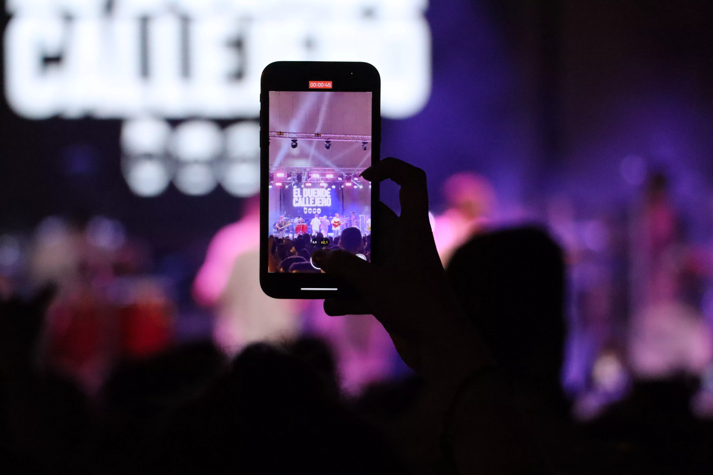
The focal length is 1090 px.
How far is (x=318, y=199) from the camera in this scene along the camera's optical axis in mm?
1754

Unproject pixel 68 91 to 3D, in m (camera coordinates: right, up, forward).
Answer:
(-1.75, 0.89, 6.62)

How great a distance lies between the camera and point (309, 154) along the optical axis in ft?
5.75

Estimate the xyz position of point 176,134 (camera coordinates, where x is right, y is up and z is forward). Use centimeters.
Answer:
(-113, 65, 680)

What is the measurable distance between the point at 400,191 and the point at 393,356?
5.53 m

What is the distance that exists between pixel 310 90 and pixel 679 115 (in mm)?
5549

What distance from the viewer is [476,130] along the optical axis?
292 inches

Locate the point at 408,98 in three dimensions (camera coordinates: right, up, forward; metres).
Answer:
(0.32, 0.86, 6.69)

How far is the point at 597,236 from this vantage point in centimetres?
712

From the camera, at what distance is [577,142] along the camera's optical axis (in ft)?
24.0

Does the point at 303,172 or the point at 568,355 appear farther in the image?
the point at 568,355

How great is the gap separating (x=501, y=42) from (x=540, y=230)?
499 centimetres

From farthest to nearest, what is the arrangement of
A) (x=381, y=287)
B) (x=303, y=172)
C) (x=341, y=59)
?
(x=341, y=59) → (x=303, y=172) → (x=381, y=287)

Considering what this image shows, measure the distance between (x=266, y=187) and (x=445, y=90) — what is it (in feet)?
18.8

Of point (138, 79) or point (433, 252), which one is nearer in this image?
point (433, 252)

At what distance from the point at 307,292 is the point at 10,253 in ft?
19.4

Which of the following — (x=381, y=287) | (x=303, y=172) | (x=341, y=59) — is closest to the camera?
(x=381, y=287)

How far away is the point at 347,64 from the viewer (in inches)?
69.1

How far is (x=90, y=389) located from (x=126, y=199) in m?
1.50

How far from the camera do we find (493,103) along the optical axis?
7387 millimetres

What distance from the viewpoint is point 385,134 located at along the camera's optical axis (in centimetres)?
732

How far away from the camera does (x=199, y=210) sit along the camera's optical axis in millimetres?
7230

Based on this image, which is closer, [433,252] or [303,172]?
[433,252]
